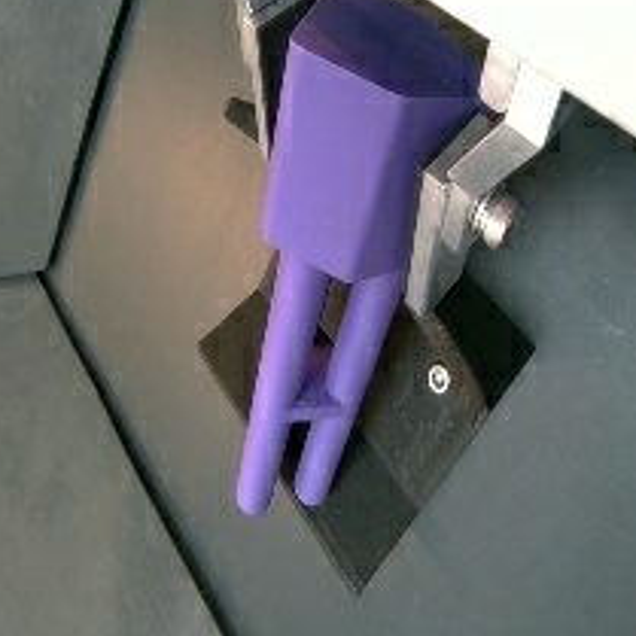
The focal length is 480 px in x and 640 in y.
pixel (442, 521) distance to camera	8.7 in
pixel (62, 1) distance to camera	11.8 in
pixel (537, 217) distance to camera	7.3 in
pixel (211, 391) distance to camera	11.8 in
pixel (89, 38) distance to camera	12.2 in
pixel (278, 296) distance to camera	6.2 in
